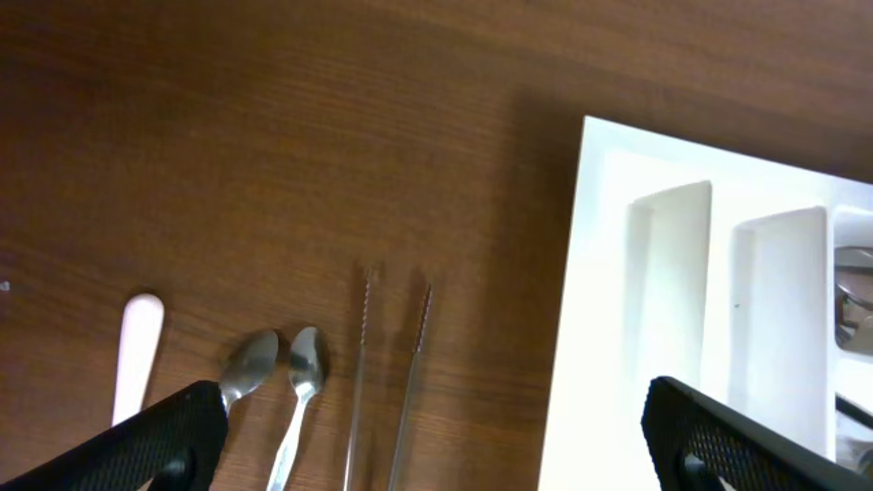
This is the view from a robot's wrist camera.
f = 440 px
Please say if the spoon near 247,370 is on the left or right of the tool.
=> Left.
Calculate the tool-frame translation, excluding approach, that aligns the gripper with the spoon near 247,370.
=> Left by 114 mm, down by 111 mm.
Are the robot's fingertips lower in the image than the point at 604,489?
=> No.
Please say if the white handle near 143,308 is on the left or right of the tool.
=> Left.
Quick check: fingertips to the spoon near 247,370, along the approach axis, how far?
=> Approx. 134 mm.
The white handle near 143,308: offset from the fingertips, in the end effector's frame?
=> Left by 181 mm, down by 82 mm, forward by 155 mm.
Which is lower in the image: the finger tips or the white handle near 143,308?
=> The finger tips.
